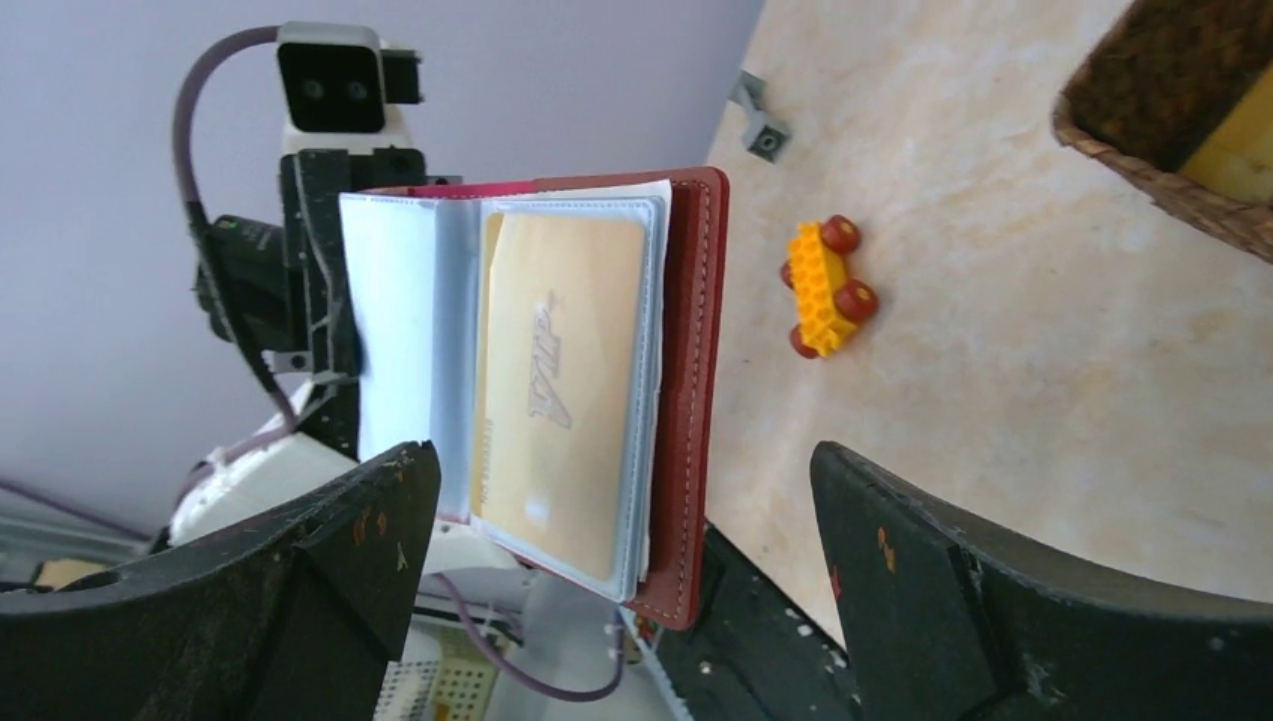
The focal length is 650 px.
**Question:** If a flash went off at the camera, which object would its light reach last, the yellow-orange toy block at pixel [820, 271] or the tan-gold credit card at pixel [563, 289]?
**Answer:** The yellow-orange toy block

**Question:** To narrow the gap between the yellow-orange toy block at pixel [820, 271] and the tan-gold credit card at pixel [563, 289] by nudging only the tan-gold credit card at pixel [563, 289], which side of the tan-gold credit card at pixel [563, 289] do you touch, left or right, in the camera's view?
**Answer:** Left

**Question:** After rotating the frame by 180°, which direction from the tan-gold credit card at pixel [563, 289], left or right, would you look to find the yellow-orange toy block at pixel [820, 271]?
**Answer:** Left

